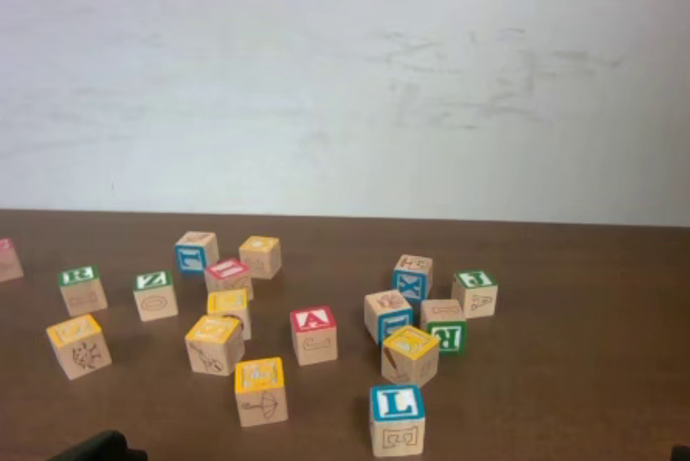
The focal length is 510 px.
Operator: is the pale-wood cube near [216, 346] more than 9 cm across
Write 1 for yes and 0 for no.
Robot: 0
Operator: the move from the small cube near [75, 336] to the pale-wood cube near [216, 346] in camera left/right, up/down, forward/back?
Robot: right by 10.3 cm; down by 0.7 cm; back by 0.4 cm
